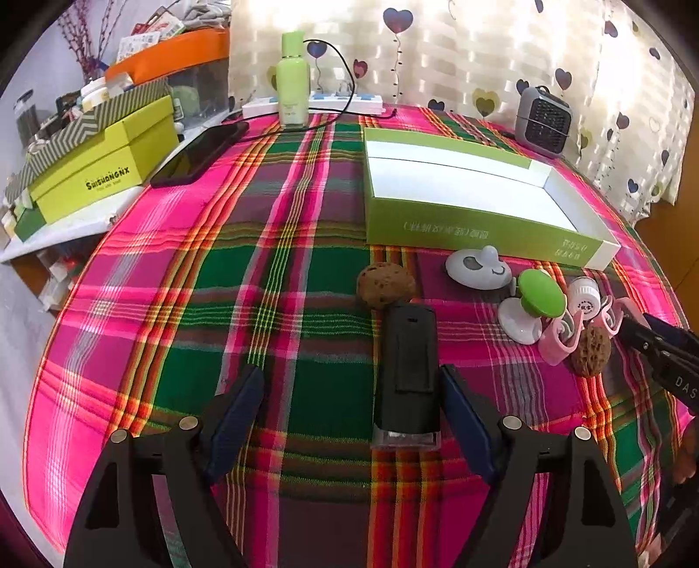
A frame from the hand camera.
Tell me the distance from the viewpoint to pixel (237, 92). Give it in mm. 433 mm
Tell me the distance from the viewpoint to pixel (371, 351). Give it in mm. 129 mm
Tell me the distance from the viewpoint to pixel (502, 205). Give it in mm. 220 mm
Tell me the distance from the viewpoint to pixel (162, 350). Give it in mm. 123 mm
